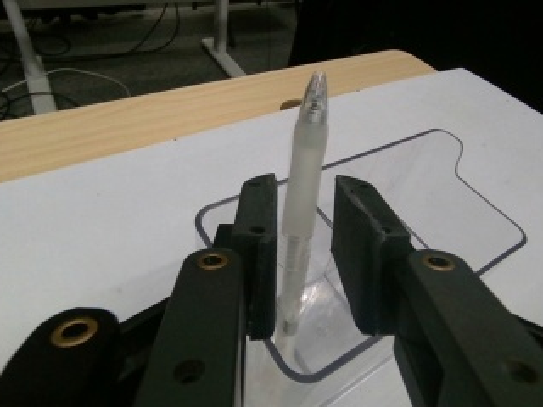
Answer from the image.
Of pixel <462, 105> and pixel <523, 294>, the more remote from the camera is pixel <462, 105>.
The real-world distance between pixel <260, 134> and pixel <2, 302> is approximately 20.9 cm.
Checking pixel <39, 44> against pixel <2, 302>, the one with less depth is pixel <2, 302>.
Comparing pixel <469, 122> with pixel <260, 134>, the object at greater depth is pixel <469, 122>.
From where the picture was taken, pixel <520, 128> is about 38.7 cm away.
